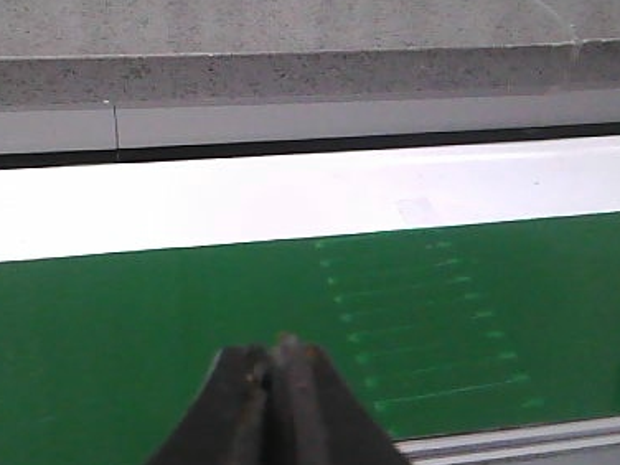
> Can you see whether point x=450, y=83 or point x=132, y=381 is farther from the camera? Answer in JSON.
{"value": "point x=450, y=83"}
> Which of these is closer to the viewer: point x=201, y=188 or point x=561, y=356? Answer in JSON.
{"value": "point x=561, y=356"}
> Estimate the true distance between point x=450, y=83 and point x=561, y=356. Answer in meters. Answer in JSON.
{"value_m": 0.305}
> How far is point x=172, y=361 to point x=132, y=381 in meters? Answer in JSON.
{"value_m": 0.022}
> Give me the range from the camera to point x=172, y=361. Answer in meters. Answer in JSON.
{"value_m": 0.392}
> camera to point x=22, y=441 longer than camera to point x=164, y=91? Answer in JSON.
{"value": false}
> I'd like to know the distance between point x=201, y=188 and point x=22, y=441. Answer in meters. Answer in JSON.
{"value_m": 0.309}
